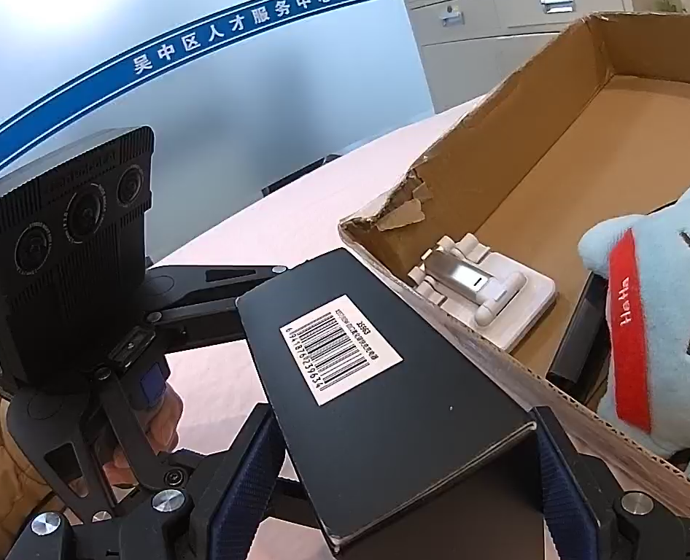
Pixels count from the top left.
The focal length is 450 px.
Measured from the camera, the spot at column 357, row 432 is nine centimetres away.
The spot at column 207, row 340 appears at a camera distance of eighteen centimetres.
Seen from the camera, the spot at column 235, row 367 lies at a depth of thirty-eight centimetres.
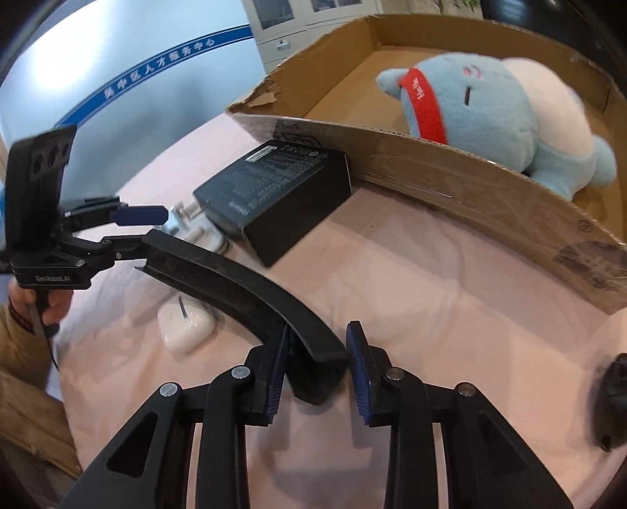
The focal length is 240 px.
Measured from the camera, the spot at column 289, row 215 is sixteen centimetres away.
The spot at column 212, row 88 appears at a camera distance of one hundred three centimetres.
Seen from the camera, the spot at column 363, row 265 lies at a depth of fifteen centimetres.
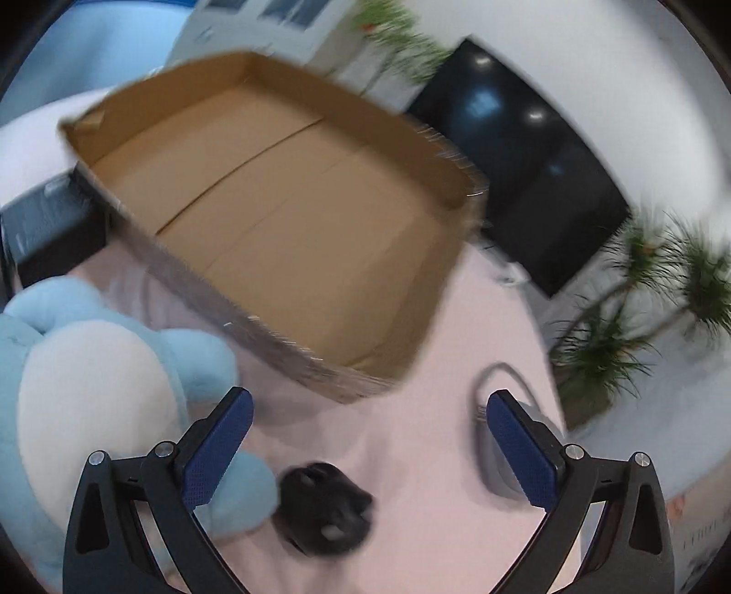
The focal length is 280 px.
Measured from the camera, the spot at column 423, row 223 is thirty-three centimetres away.
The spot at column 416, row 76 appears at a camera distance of ninety-one centimetres.
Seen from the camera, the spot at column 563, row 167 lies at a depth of eighty-four centimetres.
